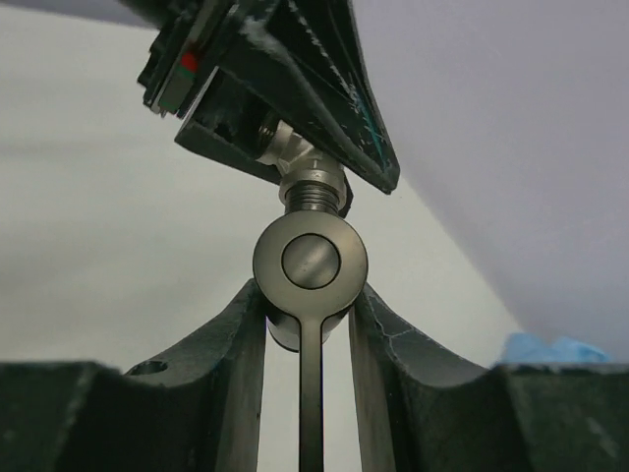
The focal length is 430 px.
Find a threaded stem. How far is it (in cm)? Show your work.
Location: (311, 196)
Endpoints: (286, 197), (338, 199)
Apparent span = sqrt((338 - 286)^2 + (199 - 197)^2) = 52 px
True span ≈ 2.0 cm
Distance from the camera = focal length * true span / apparent span = 430 * 2.0 / 52 = 16.5 cm
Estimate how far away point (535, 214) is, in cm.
65.2
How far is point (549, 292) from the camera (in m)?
0.66
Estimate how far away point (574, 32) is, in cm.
57.2
